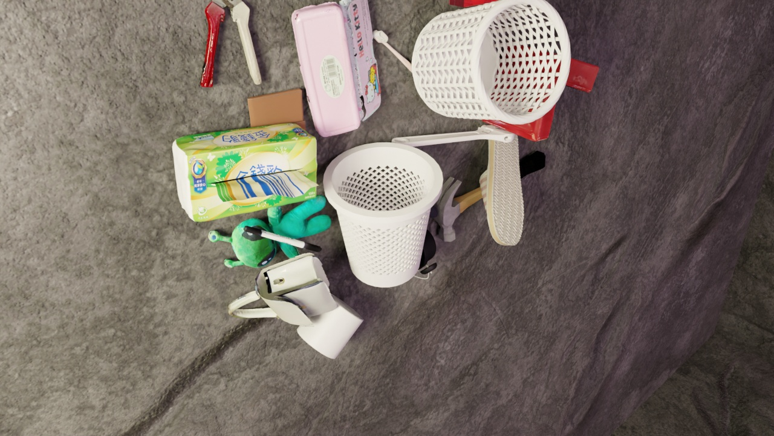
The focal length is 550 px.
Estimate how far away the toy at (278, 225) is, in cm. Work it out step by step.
Edges: (207, 237), (325, 202)
Physical size ≈ 20.1 cm
Size in the image = √((325 − 207)² + (237 − 202)²) = 123 px
Depth = focal length × physical size / size in the image = 550 × 20.1 / 123 = 89.9 cm
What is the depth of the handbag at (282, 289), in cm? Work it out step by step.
Edges: (227, 312), (326, 275)
Physical size ≈ 17.9 cm
Size in the image = √((326 − 227)² + (312 − 275)²) = 106 px
Depth = focal length × physical size / size in the image = 550 × 17.9 / 106 = 92.9 cm
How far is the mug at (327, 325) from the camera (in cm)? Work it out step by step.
Edges: (346, 304), (312, 348)
Physical size ≈ 10.5 cm
Size in the image = √((346 − 312)² + (348 − 304)²) = 56 px
Depth = focal length × physical size / size in the image = 550 × 10.5 / 56 = 103.1 cm
